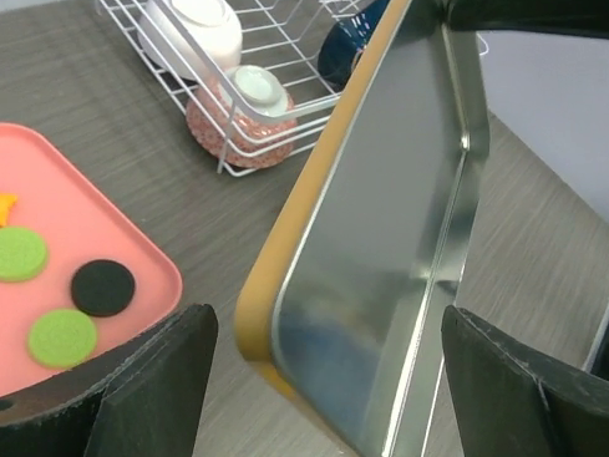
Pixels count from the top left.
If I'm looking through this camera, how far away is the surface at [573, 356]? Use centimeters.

55.8 centimeters

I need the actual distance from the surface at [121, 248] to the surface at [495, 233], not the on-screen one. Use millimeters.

452 millimeters

